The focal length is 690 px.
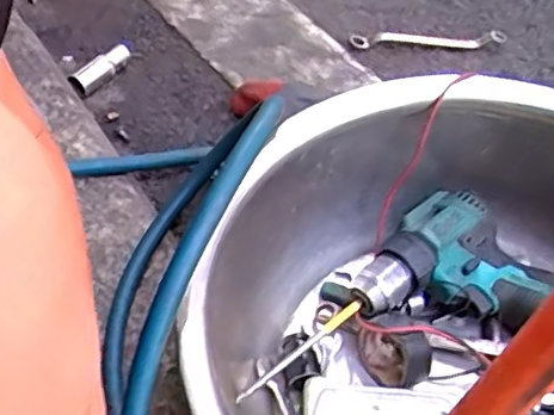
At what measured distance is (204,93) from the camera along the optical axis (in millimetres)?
754

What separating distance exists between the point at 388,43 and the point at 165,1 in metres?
0.282

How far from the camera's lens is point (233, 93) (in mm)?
736

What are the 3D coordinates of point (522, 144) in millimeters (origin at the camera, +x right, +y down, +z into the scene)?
(201, -51, 579)

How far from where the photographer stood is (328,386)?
1.723 ft

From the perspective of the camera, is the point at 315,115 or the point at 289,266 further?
the point at 289,266

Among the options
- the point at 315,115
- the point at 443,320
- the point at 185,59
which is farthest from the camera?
the point at 185,59

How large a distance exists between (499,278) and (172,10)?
51.3cm

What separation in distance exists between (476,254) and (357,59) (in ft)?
1.130

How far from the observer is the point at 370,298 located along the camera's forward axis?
547 millimetres

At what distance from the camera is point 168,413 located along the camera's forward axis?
52.2 cm

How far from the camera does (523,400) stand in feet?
1.134

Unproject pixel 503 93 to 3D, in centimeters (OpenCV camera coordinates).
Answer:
(18.1, -9.1, 56.6)

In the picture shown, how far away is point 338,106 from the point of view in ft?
1.791

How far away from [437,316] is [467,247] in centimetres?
6.6

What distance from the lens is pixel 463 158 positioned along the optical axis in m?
0.596

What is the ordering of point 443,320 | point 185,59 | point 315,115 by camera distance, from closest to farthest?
1. point 315,115
2. point 443,320
3. point 185,59

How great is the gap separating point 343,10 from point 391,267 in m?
0.442

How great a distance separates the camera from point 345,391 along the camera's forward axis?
1.717 ft

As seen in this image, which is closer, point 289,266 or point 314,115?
point 314,115

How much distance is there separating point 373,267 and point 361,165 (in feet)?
0.326

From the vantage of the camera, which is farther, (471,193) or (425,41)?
(425,41)

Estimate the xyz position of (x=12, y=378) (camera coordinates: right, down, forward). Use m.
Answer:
(-0.040, 0.026, 0.102)
